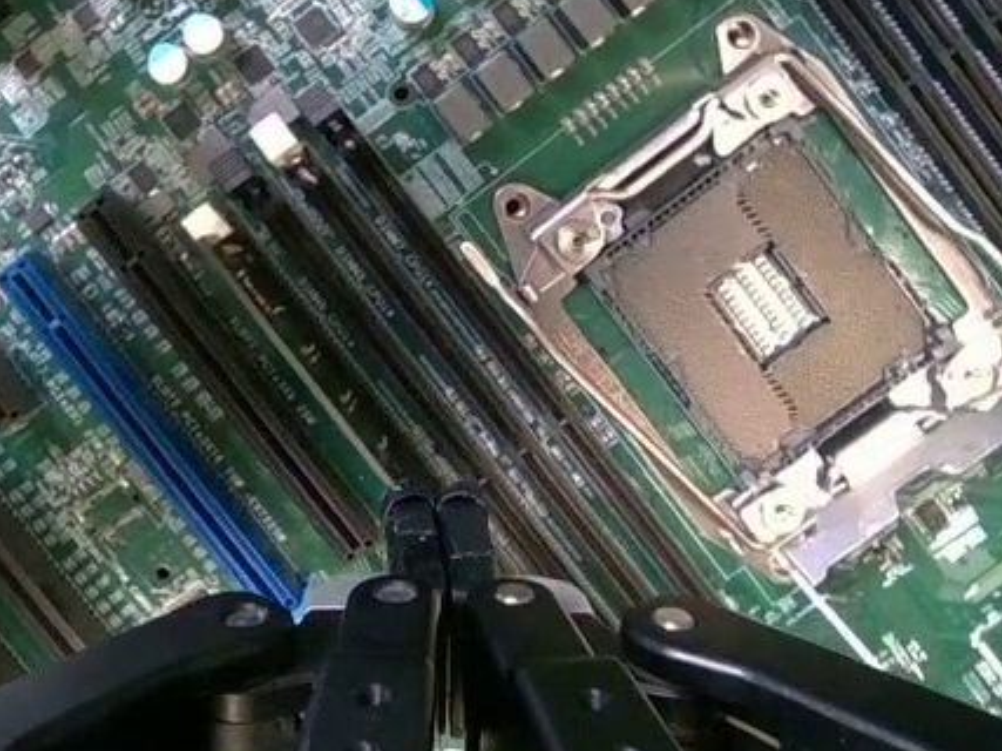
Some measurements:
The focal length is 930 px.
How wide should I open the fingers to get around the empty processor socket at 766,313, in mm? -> Best guess: 48 mm.
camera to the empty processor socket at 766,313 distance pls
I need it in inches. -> Somewhere near 7.4 in.
